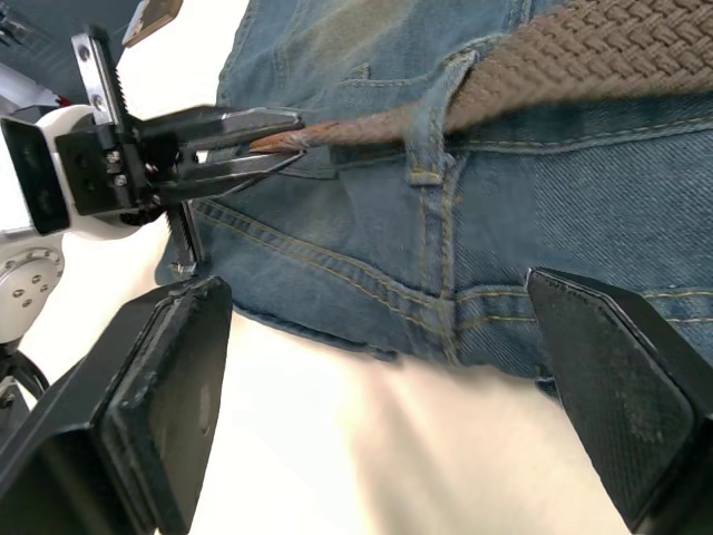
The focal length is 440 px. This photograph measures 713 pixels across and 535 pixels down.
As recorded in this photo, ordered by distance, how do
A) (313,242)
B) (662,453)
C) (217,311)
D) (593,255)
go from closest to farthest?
(662,453) → (217,311) → (593,255) → (313,242)

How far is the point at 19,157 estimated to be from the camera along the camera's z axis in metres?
0.169

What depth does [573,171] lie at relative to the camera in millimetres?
120

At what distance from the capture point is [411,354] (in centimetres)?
17.9

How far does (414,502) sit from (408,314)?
7.1 cm

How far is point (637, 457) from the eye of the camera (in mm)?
65

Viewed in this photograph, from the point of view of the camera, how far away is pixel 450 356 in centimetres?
15.2

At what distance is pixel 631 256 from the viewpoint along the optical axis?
0.373ft

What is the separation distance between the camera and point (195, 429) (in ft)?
0.237

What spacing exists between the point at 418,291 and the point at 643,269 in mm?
71

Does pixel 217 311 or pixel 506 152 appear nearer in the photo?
pixel 217 311

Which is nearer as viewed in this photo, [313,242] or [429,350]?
[429,350]

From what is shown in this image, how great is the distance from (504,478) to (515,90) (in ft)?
0.404

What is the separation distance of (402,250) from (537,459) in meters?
0.084

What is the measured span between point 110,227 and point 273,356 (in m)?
0.110

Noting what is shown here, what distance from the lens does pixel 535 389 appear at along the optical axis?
147 millimetres

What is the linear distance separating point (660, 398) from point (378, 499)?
0.142 m

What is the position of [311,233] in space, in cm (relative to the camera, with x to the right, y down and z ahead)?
(-2.3, -1.5, 22.8)

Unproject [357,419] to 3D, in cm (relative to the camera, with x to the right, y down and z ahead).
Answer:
(0.0, 7.1, 19.8)

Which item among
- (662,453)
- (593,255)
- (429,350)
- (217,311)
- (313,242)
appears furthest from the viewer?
(313,242)

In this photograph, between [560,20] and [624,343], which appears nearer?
[624,343]

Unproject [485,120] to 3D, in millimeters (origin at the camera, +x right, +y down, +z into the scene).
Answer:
(39, -43, 132)

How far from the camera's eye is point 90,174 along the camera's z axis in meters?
0.192
